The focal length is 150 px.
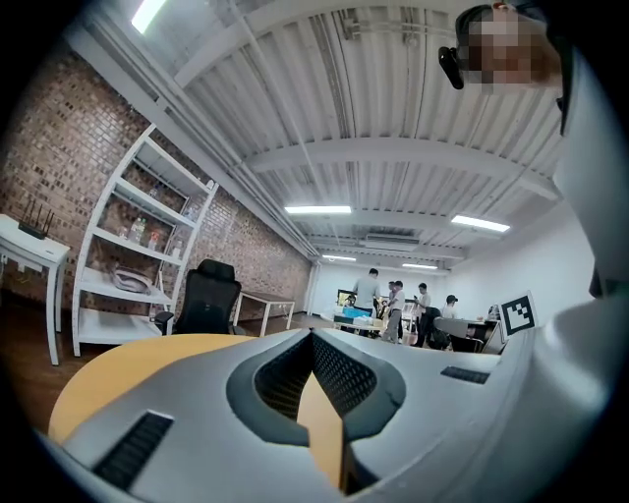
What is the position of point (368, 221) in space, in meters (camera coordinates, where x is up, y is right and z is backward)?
(0.610, 1.157, -2.986)

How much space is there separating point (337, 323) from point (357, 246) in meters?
3.184

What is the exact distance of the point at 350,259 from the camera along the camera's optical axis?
5260mm

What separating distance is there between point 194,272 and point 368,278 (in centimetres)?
281.9

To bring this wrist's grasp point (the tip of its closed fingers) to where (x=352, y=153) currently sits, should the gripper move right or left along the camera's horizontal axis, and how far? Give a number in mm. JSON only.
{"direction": "right", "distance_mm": 458}

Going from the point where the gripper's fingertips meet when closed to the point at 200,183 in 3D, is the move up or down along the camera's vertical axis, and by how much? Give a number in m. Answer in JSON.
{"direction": "up", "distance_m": 0.759}

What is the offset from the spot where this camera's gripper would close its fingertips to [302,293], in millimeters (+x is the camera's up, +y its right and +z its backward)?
(-1706, -451, -5820)

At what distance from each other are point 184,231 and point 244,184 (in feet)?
4.037

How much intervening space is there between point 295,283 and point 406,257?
13.382 ft

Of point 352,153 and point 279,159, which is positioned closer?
point 352,153

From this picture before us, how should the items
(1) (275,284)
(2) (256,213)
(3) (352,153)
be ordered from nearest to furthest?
(3) (352,153) → (2) (256,213) → (1) (275,284)

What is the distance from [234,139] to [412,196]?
315.3 centimetres

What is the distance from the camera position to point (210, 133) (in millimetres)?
1394

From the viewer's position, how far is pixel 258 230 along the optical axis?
320.6cm

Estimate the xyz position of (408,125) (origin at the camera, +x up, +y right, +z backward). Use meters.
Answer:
(1.432, 1.086, -1.215)

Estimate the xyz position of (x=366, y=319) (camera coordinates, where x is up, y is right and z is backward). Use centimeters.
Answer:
(-86.9, 66.3, -169.9)

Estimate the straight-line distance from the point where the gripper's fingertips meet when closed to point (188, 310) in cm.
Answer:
141.6

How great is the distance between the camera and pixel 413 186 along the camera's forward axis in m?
2.076

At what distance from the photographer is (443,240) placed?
133.11 inches

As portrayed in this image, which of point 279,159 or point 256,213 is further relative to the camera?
point 256,213

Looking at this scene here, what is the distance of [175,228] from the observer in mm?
1503

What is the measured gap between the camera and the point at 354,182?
2371 mm

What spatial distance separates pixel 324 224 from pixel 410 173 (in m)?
2.610

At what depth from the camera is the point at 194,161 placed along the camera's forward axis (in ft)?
5.236

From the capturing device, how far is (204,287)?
1.102 m

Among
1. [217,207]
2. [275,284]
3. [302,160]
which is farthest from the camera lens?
[275,284]

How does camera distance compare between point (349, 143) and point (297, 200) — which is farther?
point (297, 200)
